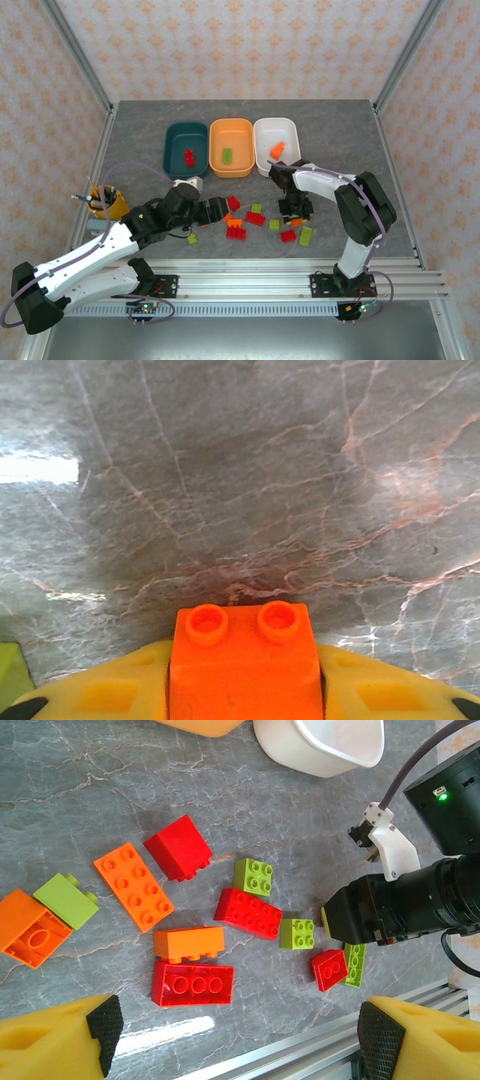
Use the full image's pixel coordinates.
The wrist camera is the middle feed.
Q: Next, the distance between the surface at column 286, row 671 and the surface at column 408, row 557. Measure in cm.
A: About 4.0 centimeters
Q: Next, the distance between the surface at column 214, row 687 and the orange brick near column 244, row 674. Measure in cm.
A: About 0.7 centimeters
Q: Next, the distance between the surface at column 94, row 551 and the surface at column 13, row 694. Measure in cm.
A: About 4.5 centimeters
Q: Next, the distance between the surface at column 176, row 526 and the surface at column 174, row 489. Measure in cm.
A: About 0.9 centimeters
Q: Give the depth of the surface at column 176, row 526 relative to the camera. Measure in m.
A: About 0.072 meters
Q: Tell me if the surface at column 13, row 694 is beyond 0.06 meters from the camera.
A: Yes
